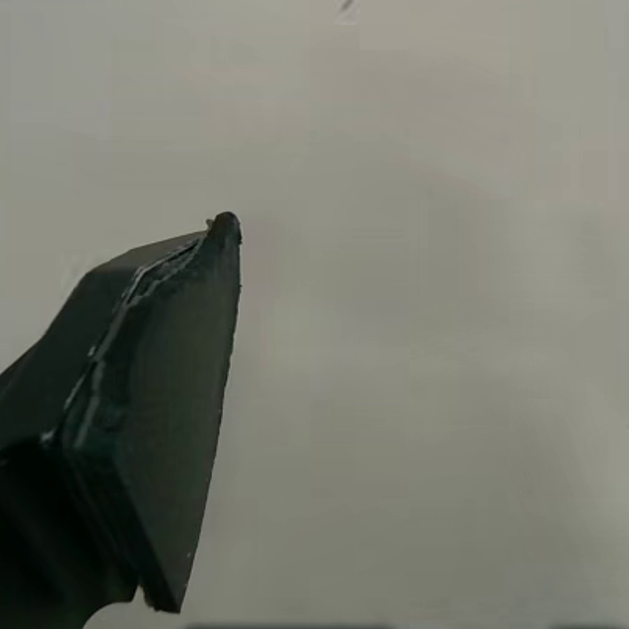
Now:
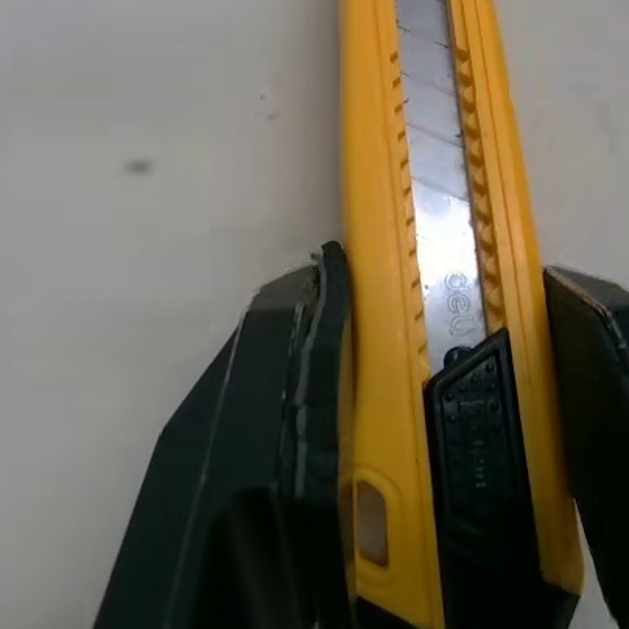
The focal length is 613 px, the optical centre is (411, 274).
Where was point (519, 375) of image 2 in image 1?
out of view
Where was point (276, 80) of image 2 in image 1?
out of view
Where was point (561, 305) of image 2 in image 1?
on the gripper
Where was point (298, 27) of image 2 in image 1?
out of view
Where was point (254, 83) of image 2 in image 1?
out of view
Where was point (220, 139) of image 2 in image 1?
out of view
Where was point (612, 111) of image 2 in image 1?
out of view
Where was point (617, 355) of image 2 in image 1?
on the gripper
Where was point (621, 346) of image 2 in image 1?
on the gripper
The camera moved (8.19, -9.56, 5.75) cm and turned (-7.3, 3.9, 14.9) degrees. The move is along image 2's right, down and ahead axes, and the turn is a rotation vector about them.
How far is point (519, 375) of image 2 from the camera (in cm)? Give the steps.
Match in image 1: out of view, so can't triangulate
Depth ≈ 8.3 cm
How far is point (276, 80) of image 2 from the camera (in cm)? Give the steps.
Match in image 1: out of view, so can't triangulate
Depth ≈ 12.0 cm
